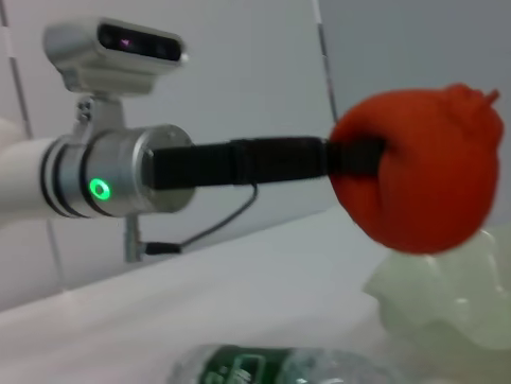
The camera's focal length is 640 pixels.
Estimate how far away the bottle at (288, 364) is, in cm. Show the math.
Physical size ≈ 12.7 cm
Opposite edges: (176, 364), (374, 364)
Apparent size = 374 − 176 = 198 px
Depth = focal length × physical size / apparent size = 640 × 12.7 / 198 = 41.1 cm
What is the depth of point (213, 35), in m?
0.865
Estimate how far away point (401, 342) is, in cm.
49.7
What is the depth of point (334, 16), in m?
0.891
